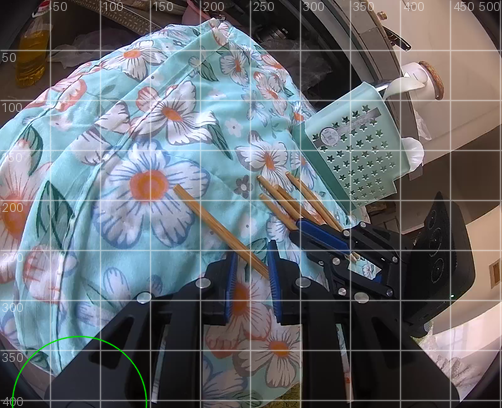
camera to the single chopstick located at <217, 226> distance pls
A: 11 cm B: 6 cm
A
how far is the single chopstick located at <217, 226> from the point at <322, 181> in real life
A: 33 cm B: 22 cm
B
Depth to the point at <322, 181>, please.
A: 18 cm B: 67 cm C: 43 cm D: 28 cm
D
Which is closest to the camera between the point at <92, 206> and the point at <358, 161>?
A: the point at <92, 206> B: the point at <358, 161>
A
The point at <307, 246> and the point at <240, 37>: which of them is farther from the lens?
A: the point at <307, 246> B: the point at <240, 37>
B
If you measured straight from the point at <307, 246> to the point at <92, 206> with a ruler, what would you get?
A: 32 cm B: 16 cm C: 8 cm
B
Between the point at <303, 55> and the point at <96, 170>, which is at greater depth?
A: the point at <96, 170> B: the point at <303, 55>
B
